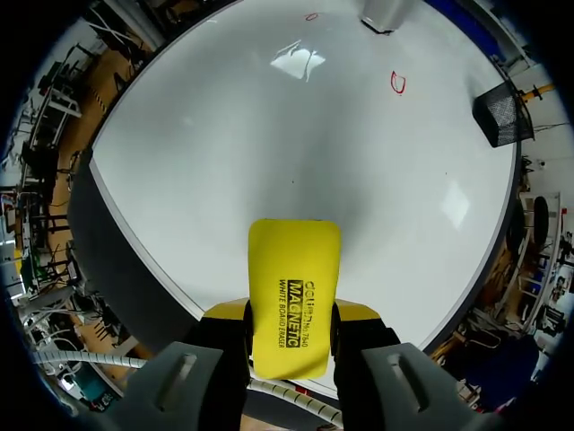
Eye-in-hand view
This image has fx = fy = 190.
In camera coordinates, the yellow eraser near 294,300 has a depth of 0.087 m.
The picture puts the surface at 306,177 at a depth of 0.161 m.
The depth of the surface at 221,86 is 0.156 m.
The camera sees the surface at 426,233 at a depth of 0.164 m.
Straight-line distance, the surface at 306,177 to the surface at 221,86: 0.137 m.
